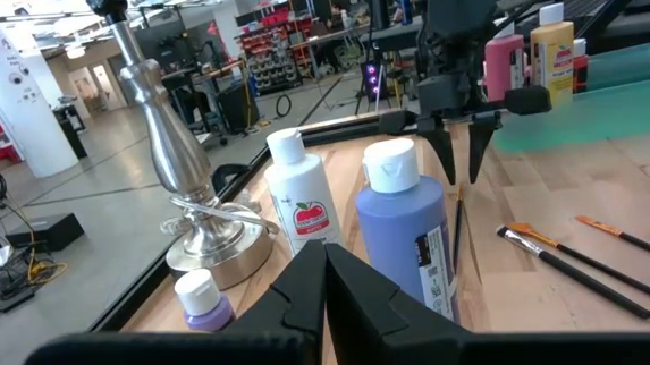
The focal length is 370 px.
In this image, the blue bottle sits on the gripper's right.
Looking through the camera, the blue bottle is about 207 mm away.
